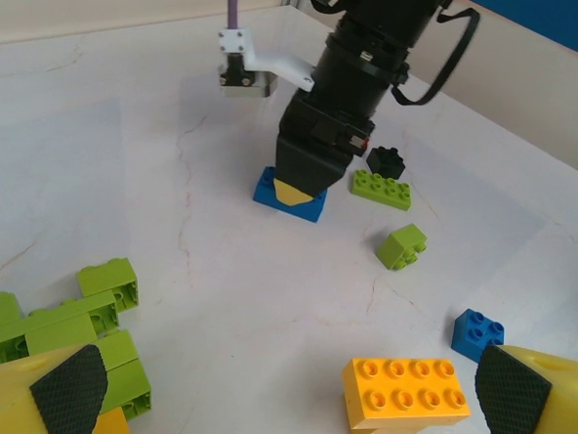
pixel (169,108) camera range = 42.4 centimetres
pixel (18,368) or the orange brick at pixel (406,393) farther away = the orange brick at pixel (406,393)
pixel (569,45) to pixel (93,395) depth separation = 47.3 centimetres
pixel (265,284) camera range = 29.8 centimetres
